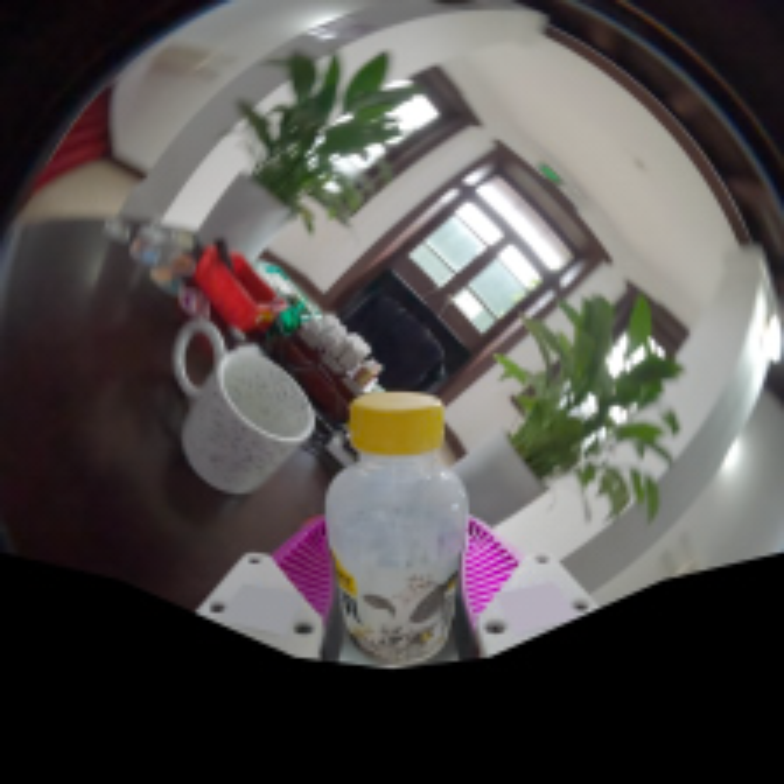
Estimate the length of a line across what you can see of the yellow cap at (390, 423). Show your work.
Physical size ≈ 3.1 cm
Opposite edges: (351, 423), (442, 423)
Size in the image = 442 - 351 = 91 px
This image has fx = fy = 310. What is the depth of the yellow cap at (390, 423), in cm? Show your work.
Distance from the camera = focal length × physical size / size in the image = 310 × 3.1 / 91 = 10.6 cm
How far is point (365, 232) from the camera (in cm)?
308.3
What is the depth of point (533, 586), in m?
0.077
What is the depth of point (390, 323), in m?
0.933
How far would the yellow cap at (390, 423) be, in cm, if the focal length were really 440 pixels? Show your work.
Distance from the camera = focal length × physical size / size in the image = 440 × 3.1 / 91 = 15.0 cm
